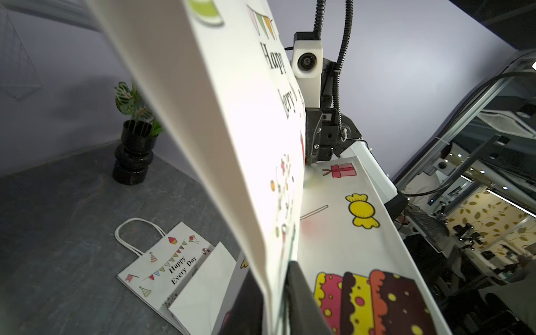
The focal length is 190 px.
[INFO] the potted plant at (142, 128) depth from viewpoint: 57.5 centimeters.
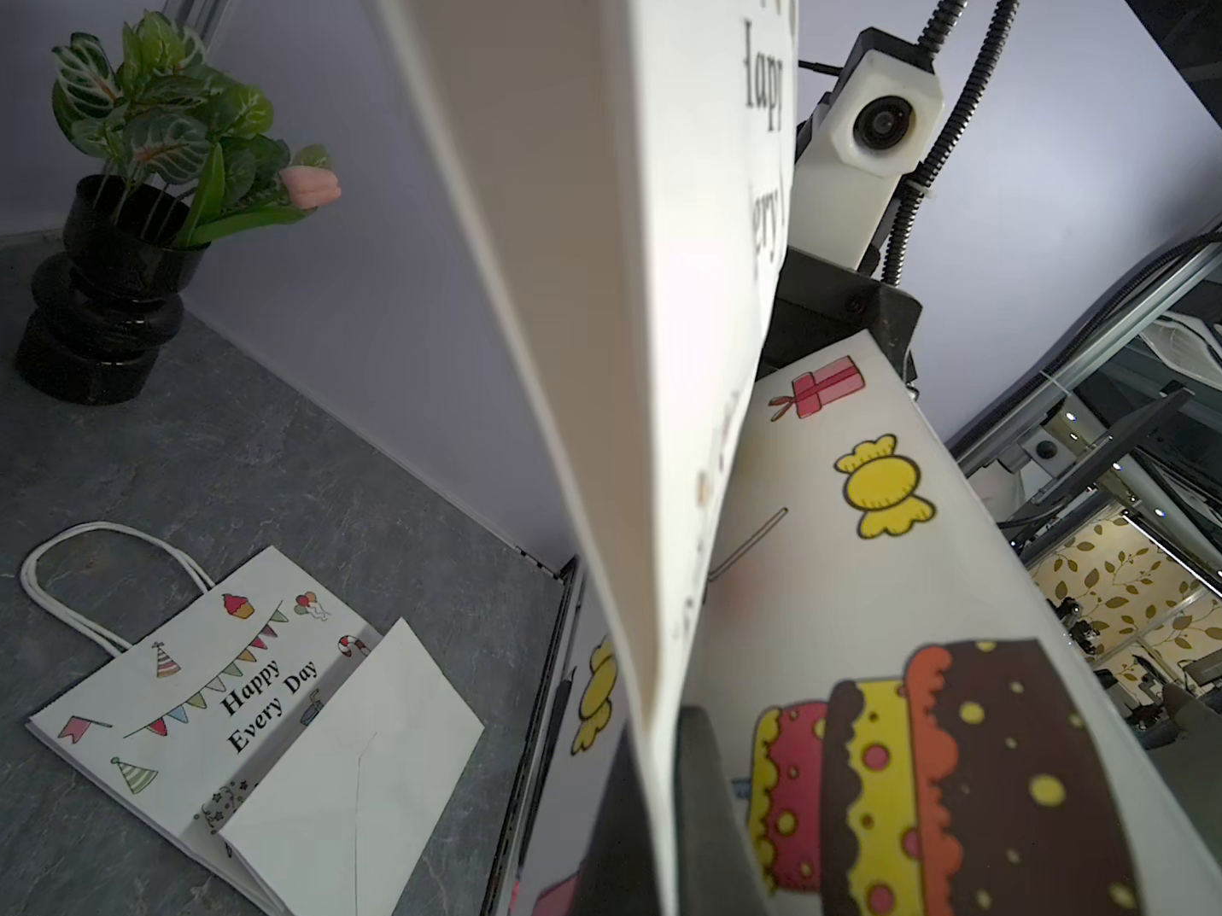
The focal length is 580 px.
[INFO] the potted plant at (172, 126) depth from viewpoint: 47.1 centimeters.
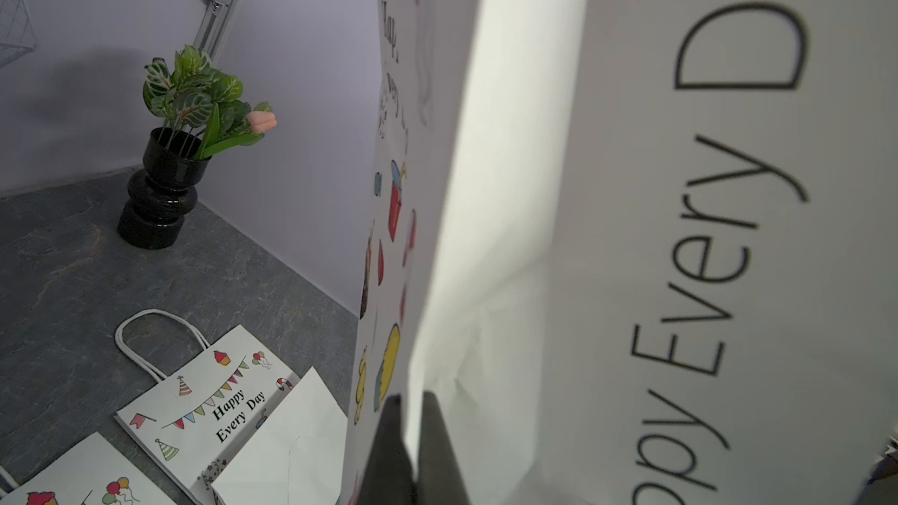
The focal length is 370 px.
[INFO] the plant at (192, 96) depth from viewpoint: 57.6 centimeters.
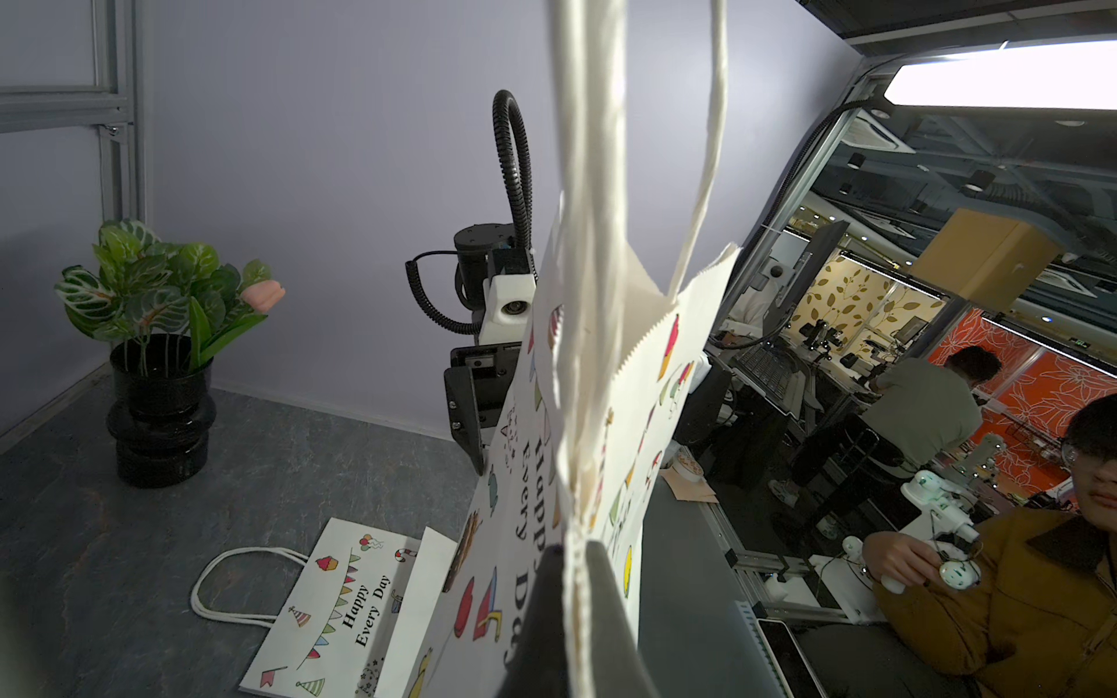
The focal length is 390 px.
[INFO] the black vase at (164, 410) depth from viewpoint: 49.5 centimeters.
